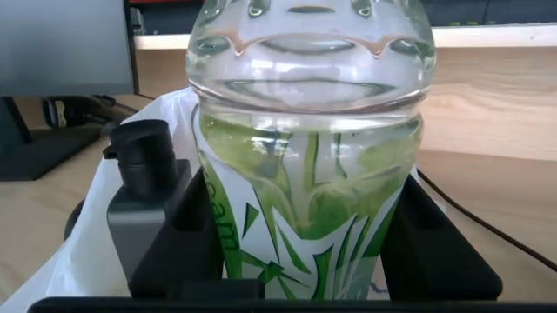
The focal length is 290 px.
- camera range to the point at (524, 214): 28.6 centimetres
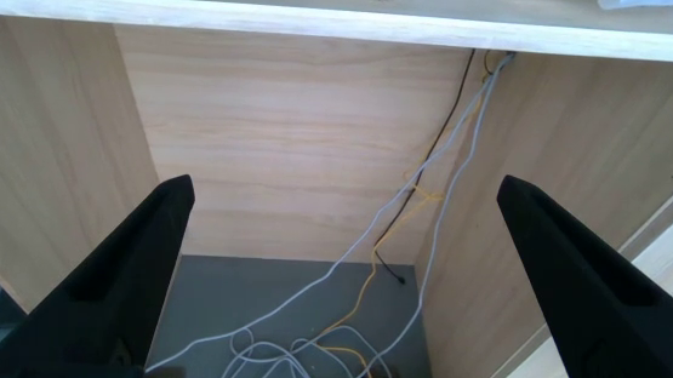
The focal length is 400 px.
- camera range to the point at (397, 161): 104.1 centimetres
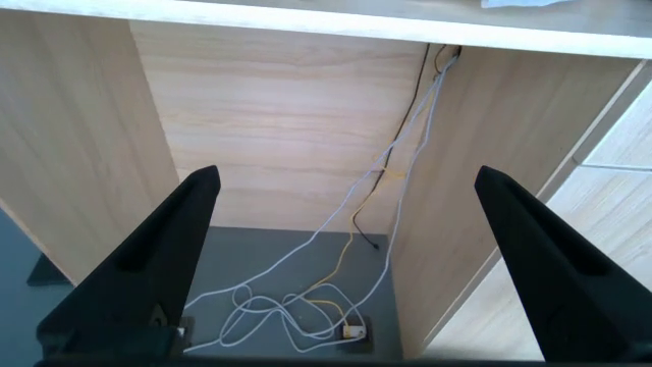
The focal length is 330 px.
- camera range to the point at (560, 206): 51.0 centimetres
